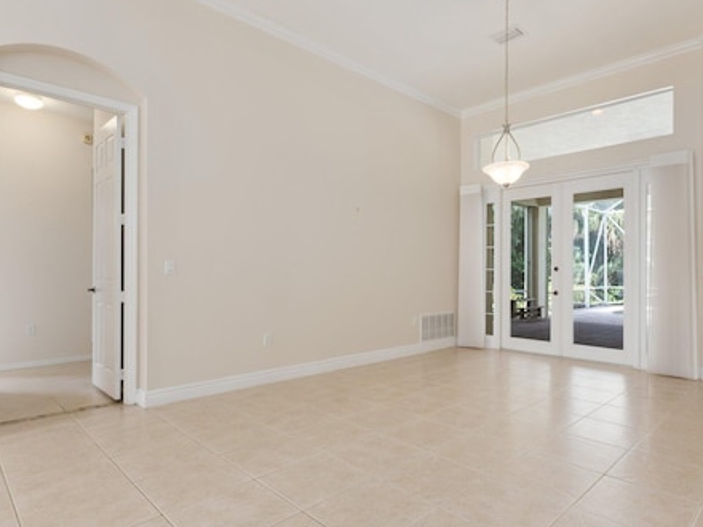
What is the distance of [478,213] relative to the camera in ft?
22.3

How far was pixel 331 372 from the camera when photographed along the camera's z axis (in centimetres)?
528

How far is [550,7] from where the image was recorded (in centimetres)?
417

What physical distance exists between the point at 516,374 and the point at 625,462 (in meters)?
2.36

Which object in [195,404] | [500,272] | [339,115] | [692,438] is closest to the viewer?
[692,438]

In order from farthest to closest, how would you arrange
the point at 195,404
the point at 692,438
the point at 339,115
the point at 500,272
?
1. the point at 500,272
2. the point at 339,115
3. the point at 195,404
4. the point at 692,438

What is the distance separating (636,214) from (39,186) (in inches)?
303

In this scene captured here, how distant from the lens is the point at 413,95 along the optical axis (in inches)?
251

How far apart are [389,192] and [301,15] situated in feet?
7.80

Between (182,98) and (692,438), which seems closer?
(692,438)

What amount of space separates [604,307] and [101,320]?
620 cm

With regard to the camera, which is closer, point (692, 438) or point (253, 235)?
point (692, 438)

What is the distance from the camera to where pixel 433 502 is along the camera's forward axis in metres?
2.26

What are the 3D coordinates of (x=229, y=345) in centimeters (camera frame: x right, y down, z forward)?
(-119, 83, 456)

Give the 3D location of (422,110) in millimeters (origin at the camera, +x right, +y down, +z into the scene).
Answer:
(1106, -2307, 6573)

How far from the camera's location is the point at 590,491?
2.28 meters

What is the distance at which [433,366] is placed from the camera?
5515 millimetres

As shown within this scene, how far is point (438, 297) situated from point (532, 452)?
4035 millimetres

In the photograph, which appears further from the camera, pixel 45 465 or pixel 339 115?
pixel 339 115

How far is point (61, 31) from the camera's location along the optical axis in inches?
146

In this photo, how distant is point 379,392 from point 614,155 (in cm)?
416

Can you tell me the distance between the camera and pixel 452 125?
7045mm

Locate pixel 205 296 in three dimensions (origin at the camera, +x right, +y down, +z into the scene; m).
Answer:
(-1.38, 0.32, 4.44)
